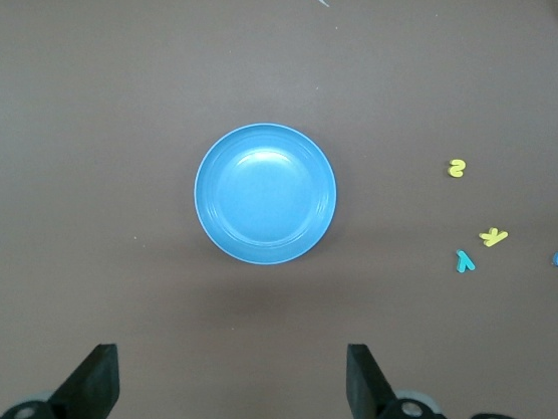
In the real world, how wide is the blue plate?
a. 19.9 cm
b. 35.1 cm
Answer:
a
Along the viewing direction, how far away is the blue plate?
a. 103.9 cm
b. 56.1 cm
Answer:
b
